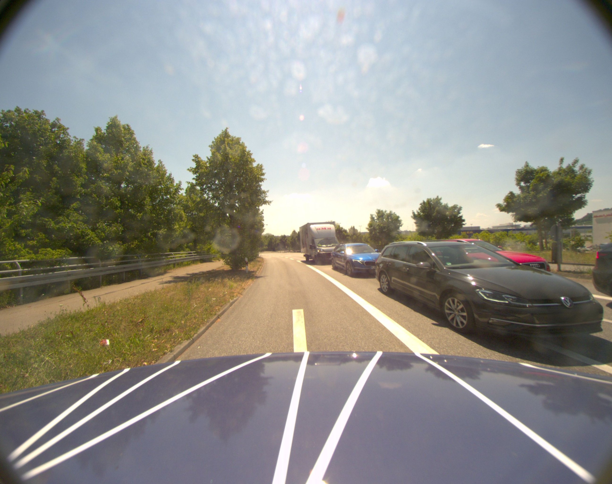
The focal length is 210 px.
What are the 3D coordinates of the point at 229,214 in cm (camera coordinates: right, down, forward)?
(-422, -161, 1166)

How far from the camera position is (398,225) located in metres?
40.7

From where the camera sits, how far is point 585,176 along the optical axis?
706 inches

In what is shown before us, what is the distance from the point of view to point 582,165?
18109 mm

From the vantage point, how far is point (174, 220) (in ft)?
43.0

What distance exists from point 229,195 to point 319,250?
7215mm

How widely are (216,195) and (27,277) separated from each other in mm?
7197

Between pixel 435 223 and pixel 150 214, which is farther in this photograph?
pixel 435 223

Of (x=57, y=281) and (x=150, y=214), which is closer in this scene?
(x=57, y=281)

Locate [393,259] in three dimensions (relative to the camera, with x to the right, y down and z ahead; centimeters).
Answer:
(228, 40, 569)

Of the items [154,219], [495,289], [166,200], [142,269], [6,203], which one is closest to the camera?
[495,289]

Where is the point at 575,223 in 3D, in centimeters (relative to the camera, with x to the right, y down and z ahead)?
(3018, -236, 2420)

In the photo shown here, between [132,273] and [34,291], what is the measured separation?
3.59 meters

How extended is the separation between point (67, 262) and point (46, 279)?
89 centimetres

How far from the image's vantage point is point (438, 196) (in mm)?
34658

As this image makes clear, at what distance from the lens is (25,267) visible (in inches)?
250

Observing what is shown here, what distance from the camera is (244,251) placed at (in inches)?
520

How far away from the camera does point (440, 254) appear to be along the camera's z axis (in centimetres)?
437

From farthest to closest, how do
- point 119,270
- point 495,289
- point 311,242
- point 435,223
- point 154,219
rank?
point 435,223 → point 311,242 → point 154,219 → point 119,270 → point 495,289

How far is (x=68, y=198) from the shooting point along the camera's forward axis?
28.5ft

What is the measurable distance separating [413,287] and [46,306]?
9766 mm

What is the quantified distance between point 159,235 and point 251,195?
534 cm

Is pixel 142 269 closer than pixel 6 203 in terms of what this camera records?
No
